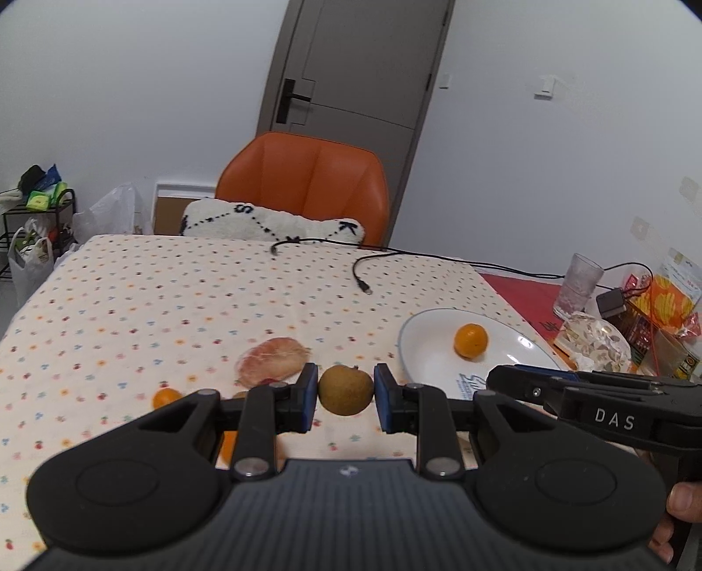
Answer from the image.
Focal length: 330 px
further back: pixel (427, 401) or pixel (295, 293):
pixel (295, 293)
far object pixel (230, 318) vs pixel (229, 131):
pixel (229, 131)
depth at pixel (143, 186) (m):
1.39
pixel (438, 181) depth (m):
1.53
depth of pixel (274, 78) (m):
1.33
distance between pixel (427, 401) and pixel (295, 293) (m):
0.33
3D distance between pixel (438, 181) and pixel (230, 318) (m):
1.46
